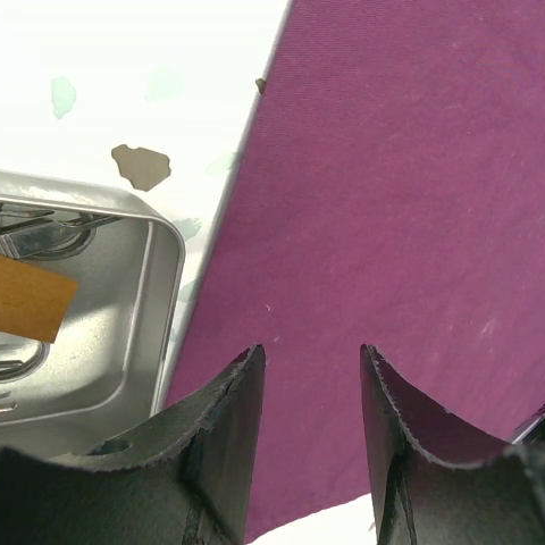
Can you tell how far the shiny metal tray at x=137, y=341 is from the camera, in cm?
17.0 cm
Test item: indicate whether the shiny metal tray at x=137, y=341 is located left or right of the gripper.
Left
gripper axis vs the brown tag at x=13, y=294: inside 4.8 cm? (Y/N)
N
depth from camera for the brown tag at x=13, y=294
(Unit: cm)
13.1 cm
